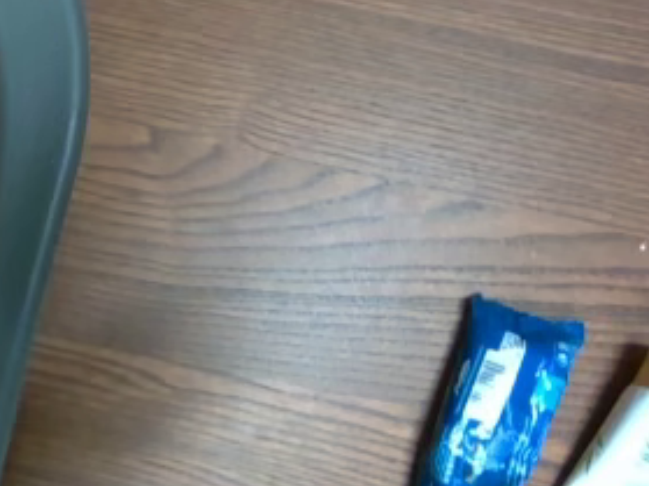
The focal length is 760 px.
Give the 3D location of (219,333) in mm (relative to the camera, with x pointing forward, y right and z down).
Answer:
(409, -57, 49)

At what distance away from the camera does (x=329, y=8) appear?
0.433 m

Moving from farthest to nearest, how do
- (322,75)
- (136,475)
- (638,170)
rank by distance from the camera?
(638,170) → (322,75) → (136,475)

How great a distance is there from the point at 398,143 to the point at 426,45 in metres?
0.056

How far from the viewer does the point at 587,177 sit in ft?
1.491

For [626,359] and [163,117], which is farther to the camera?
[626,359]

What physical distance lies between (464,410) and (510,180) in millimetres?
130

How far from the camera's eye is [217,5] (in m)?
0.420

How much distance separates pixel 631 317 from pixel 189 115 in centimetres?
26.7

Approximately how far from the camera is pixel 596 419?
0.447 meters

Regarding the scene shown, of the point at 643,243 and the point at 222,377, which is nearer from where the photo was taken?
the point at 222,377

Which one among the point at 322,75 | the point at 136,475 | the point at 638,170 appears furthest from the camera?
the point at 638,170

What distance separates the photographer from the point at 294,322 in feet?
1.368

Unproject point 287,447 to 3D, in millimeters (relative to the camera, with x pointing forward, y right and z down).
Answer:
(412, -21, 112)

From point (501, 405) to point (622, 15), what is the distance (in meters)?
0.228

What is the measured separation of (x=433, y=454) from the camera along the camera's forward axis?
409mm

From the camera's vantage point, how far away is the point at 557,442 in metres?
0.442

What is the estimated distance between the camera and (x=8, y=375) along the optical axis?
0.120m

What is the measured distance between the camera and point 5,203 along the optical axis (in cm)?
12.3

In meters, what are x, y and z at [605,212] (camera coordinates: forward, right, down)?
(0.455, 0.151, -0.016)

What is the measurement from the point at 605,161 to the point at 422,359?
14.9 cm

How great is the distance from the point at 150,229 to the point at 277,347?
95mm

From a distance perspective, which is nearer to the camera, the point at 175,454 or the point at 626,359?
the point at 175,454
